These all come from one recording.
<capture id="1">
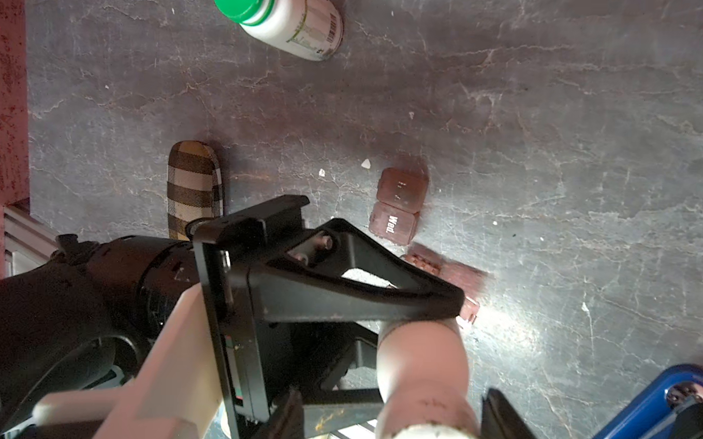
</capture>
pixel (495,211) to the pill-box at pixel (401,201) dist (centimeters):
8.0
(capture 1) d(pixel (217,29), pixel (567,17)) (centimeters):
32.5
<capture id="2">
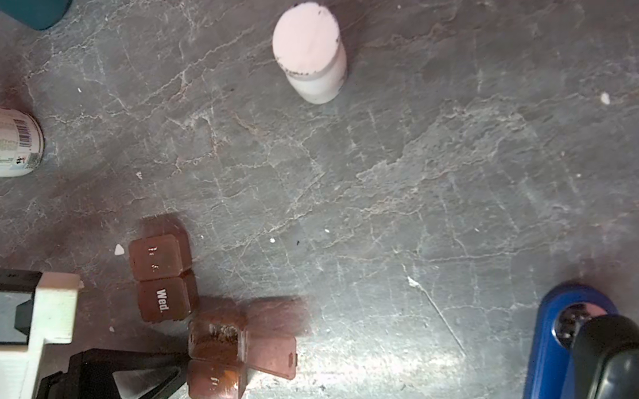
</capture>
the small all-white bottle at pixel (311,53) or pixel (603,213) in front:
small all-white bottle at pixel (311,53)
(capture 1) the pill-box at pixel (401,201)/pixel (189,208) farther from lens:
pixel (189,208)
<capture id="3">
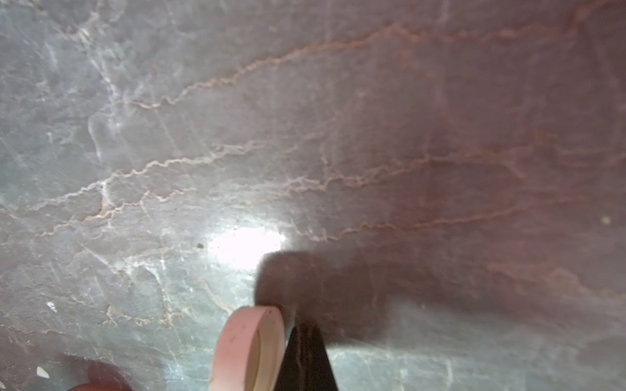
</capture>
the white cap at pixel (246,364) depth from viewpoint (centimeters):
7.1
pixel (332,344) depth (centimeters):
9.6
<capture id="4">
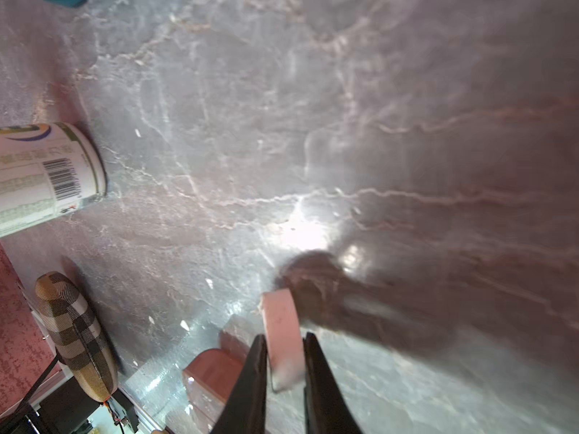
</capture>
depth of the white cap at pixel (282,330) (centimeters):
8.4
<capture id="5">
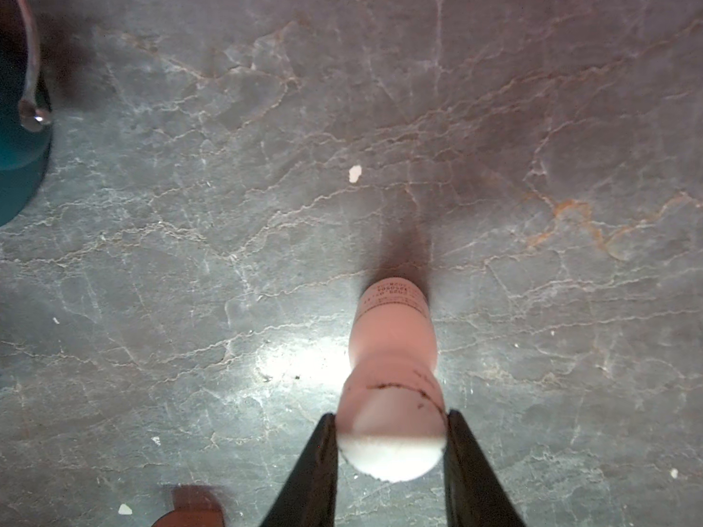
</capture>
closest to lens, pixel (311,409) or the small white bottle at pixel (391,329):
small white bottle at pixel (391,329)
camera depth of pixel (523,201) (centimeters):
13.5
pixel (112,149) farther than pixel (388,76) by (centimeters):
2.5
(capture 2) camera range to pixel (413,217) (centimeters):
26.1
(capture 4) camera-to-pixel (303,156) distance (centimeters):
7.9
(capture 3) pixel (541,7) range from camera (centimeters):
5.5
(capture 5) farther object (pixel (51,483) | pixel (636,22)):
pixel (51,483)
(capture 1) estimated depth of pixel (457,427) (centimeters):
8.9
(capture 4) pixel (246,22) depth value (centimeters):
7.1
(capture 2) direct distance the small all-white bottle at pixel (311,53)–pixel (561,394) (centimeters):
21.0
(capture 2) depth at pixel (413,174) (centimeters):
25.9
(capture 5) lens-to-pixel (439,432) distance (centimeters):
8.5
